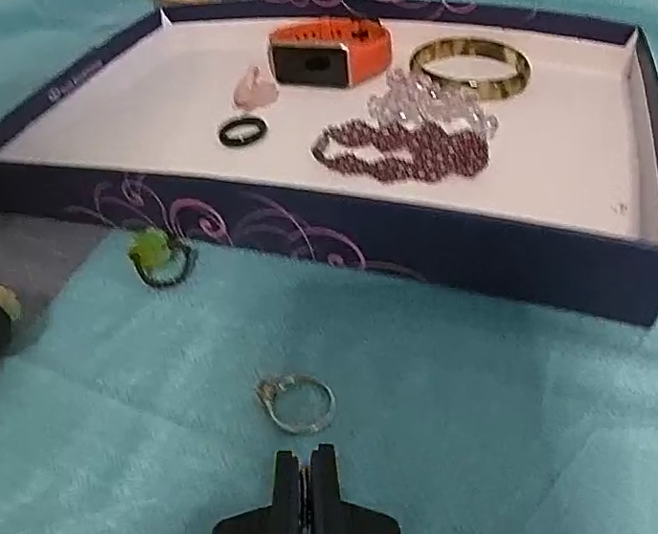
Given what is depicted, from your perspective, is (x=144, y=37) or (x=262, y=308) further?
(x=144, y=37)

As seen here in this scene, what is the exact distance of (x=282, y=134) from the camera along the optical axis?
26.2 cm

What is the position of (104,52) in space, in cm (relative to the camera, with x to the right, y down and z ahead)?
(-13.4, -13.3, 32.2)

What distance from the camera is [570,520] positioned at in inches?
4.82

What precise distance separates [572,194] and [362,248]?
89 millimetres

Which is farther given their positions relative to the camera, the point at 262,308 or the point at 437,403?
the point at 262,308

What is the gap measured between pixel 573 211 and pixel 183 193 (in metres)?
0.140

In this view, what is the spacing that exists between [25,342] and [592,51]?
30.0 centimetres

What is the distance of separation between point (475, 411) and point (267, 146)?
6.09 inches

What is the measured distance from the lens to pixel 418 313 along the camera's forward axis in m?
0.176

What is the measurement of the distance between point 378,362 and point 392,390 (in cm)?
1.1

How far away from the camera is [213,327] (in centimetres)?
18.2

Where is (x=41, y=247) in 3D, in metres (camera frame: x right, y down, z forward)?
(-0.121, -0.010, 0.228)

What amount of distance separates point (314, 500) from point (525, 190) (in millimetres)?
155

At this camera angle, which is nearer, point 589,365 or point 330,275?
point 589,365

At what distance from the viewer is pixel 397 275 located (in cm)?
18.7

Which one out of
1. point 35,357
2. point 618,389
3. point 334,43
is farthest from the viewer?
point 334,43

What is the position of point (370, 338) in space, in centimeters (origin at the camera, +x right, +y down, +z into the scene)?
(1.2, 2.1, 17.2)

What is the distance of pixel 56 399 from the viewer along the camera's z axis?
168 mm

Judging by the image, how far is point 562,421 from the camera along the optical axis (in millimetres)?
143

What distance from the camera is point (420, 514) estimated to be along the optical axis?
0.426ft

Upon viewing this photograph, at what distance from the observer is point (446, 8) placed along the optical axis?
29.8cm

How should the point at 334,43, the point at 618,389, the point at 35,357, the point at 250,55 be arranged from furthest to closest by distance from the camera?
the point at 250,55
the point at 334,43
the point at 35,357
the point at 618,389
